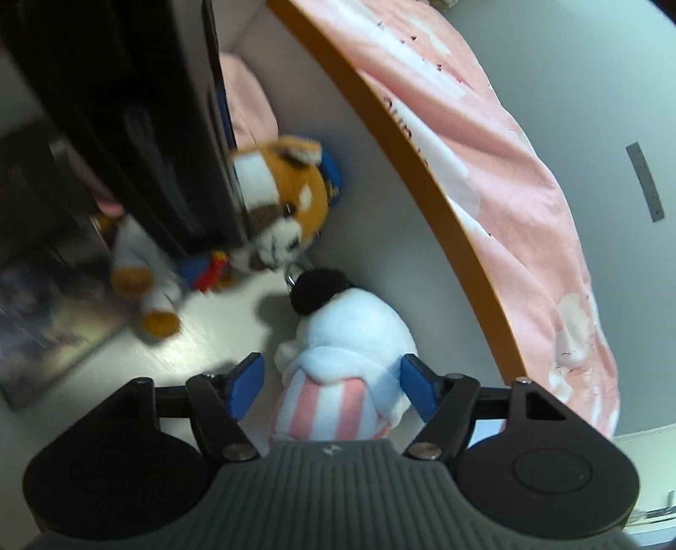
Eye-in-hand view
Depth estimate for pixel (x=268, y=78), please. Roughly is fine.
169 millimeters
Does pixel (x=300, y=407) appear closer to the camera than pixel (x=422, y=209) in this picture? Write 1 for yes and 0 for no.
1
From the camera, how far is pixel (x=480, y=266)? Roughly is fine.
152 millimeters
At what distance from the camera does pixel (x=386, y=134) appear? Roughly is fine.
149 millimeters
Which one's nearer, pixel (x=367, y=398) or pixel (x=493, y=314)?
pixel (x=367, y=398)
